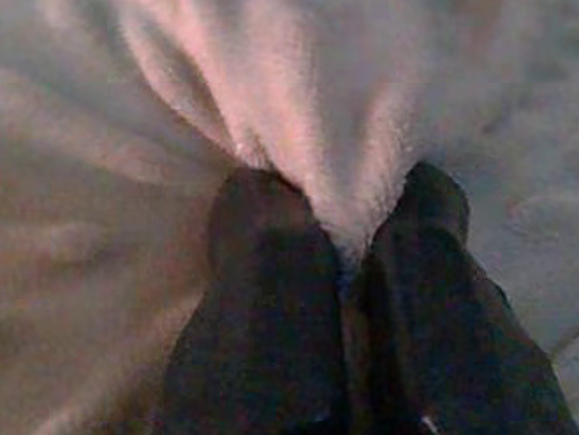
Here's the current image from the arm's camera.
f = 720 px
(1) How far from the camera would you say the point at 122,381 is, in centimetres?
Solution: 8.5 cm
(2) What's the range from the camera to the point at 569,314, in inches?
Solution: 3.8 in
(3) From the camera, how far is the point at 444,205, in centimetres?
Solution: 8.2 cm
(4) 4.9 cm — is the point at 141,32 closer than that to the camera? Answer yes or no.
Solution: no
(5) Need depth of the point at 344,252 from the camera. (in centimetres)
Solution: 7.9 cm
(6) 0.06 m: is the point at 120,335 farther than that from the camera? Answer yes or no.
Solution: yes
